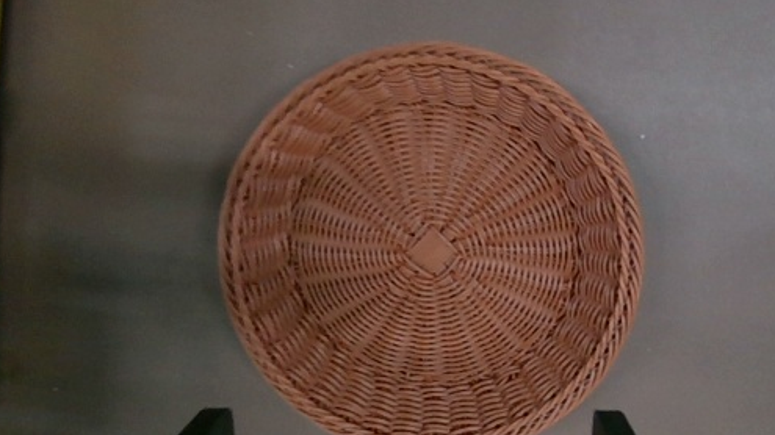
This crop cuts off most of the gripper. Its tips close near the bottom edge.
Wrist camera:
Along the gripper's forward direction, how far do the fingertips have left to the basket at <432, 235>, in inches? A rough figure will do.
Approx. 12 inches

